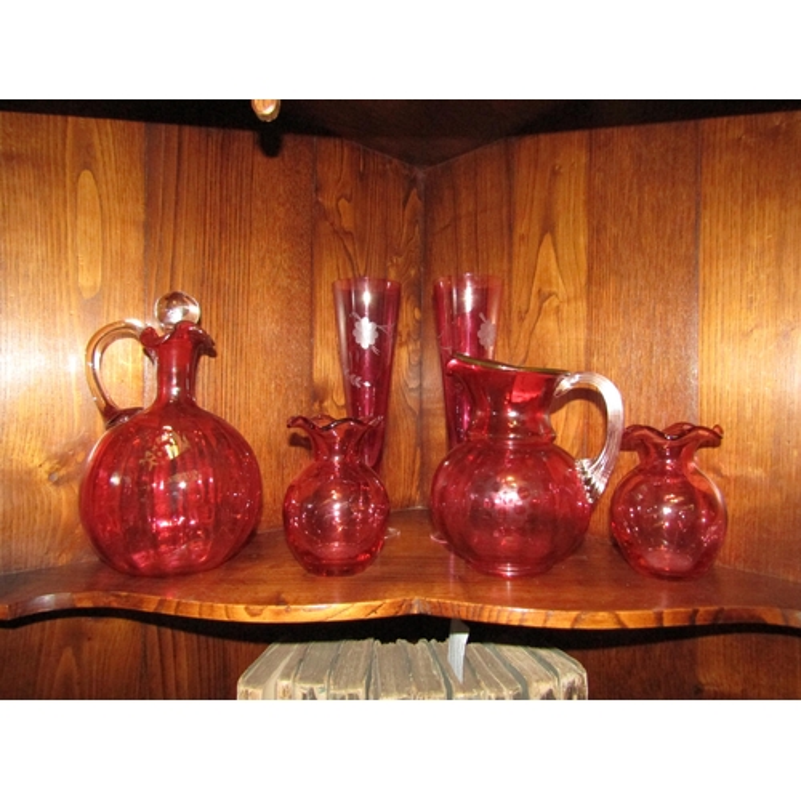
To fit around the cranberry glass jug at pixel (167, 460), the fingers should spread 120mm.
The overall length of the cranberry glass jug at pixel (167, 460) works out to 198mm.
The estimated length of the decanter handle at pixel (612, 430) is 95mm.
Width-wise, the decanter handle at pixel (612, 430) comes in at 58mm.
Relative to the camera, the cranberry glass jug at pixel (167, 460) sits at a depth of 509mm.
